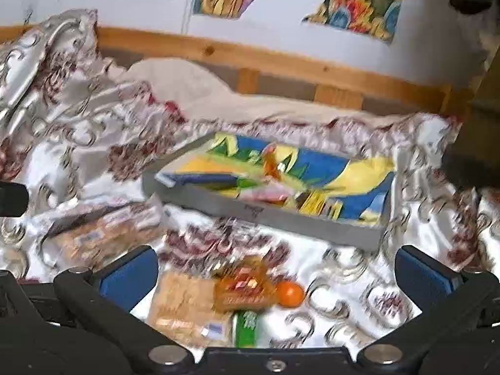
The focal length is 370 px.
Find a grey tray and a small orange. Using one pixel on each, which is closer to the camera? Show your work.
Grey tray: at (272, 212), depth ≈ 46.1 cm
Small orange: at (291, 293), depth ≈ 35.5 cm
Comparison: 35.5 < 46.1
Closer to the camera: small orange
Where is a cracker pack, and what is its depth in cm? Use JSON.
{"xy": [184, 301], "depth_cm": 32.1}
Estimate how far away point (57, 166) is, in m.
0.459
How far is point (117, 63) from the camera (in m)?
0.870
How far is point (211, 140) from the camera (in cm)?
72.2
